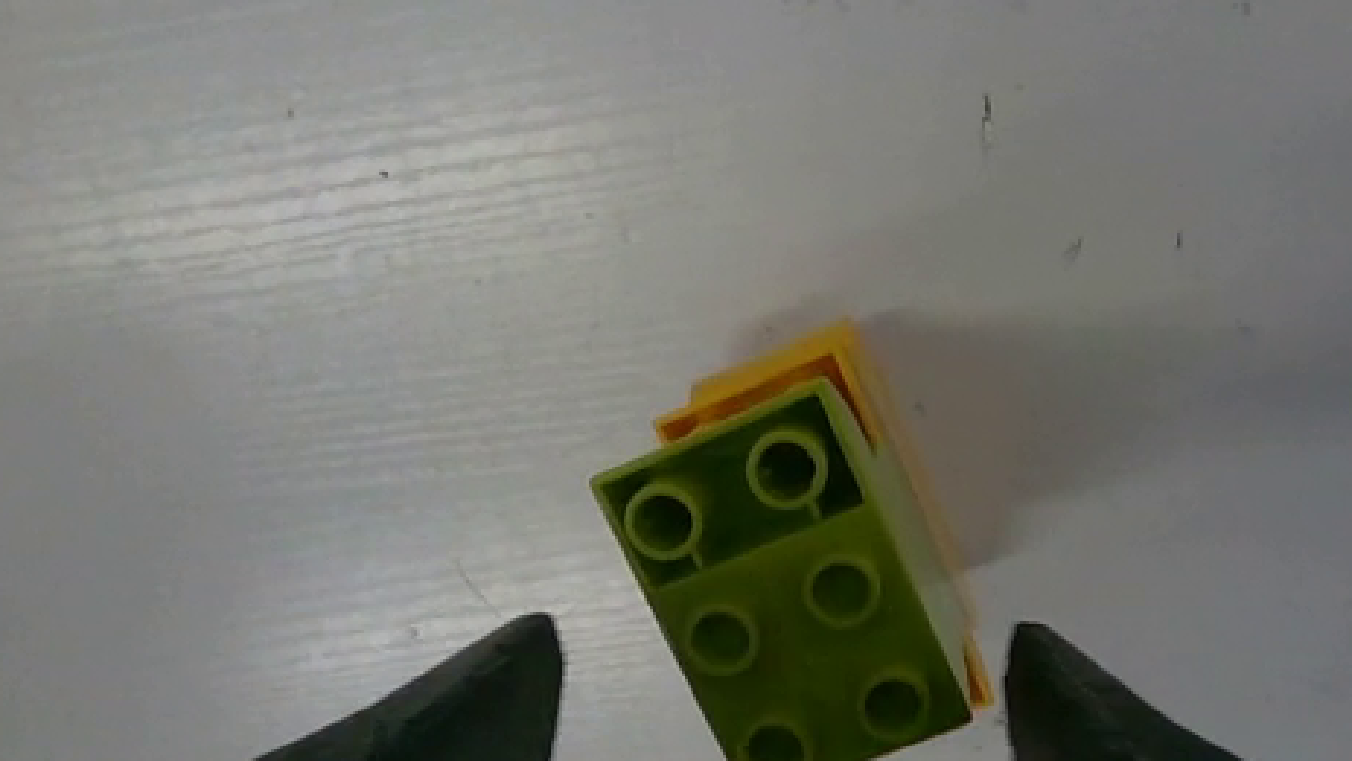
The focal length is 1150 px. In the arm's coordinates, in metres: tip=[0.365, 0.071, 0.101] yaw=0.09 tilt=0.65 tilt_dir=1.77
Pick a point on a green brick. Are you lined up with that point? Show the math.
Green brick: at (785, 564)
Going straight down, the gripper lands at: (777, 649)
Error right in the picture: about 0.002 m
Error up in the picture: about 0.014 m
Picture right, in the arm's axes = (cos(yaw), sin(yaw)) = (cos(0.09), sin(0.09)) = (0.996, 0.090)
Picture up, in the arm's axes = (-sin(yaw), cos(yaw)) = (-0.090, 0.996)
Move = error right * picture right + error up * picture up = 0.002 * (0.996, 0.090) + 0.014 * (-0.090, 0.996) = (0.001, 0.014) m
New position = tip + move = (0.365, 0.071) + (0.001, 0.014) = (0.366, 0.085) m
Length of the move = sqrt(0.001^2 + 0.014^2) = 0.014 m
Lined up (within 0.02 m)? 0.014 < 0.02, so yes
